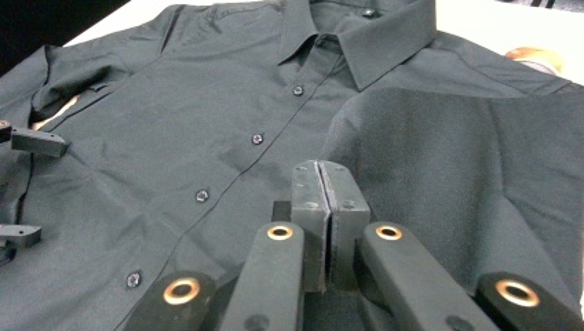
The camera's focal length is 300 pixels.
Q1. Can you tell how far the shirt at (448,171) is from the camera? Answer in a sentence.
A1. Along the camera's viewing axis, the shirt at (448,171) is 21.1 centimetres out.

